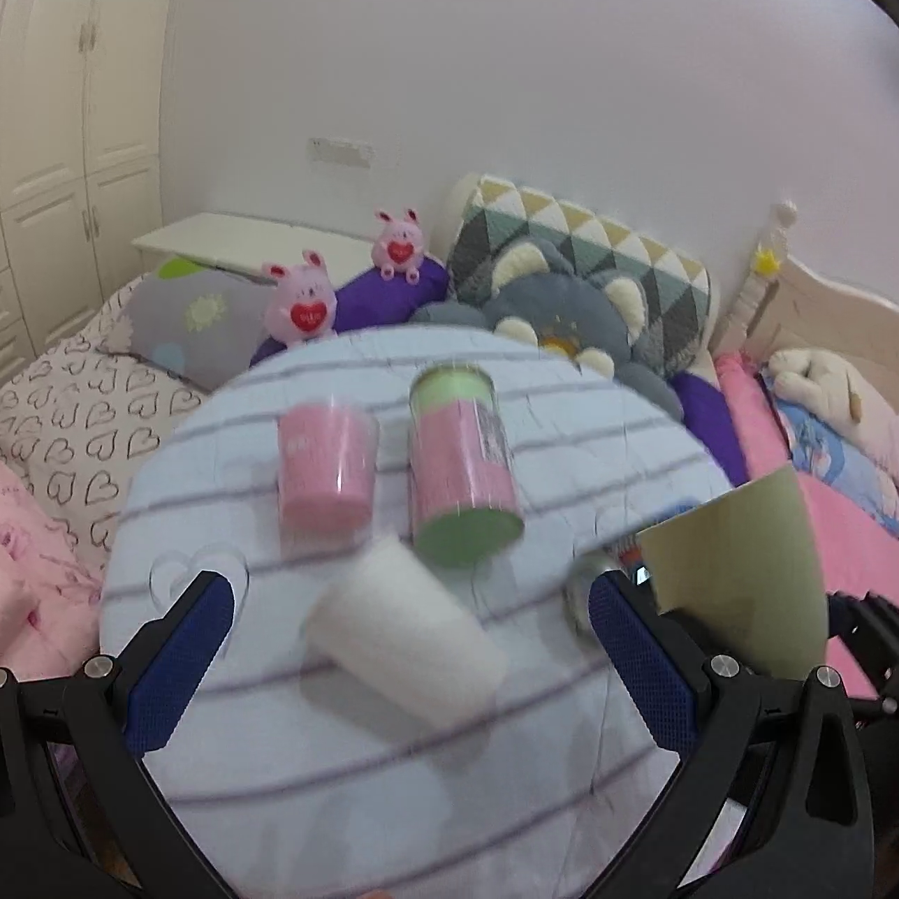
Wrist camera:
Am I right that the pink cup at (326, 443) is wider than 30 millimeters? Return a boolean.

true

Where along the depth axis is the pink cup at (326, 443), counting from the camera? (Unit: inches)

9.9 inches

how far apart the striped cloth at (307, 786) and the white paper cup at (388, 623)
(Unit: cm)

10.0 centimeters

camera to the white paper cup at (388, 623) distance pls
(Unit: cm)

17.4 centimeters

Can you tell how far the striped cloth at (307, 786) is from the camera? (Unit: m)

0.159 meters

